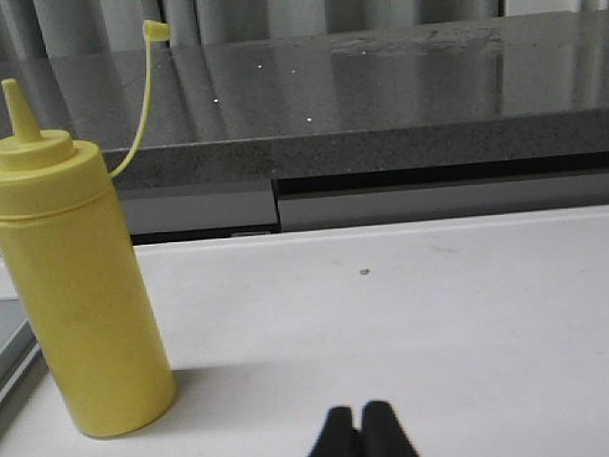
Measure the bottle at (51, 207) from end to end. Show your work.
True span ~ 20.1 cm
Endpoints: (3, 82), (136, 428)
Apparent span = sqrt((136 - 3)**2 + (428 - 82)**2) = 371 px
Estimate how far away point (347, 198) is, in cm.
59.2
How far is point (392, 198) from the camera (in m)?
0.592
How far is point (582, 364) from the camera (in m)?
0.386
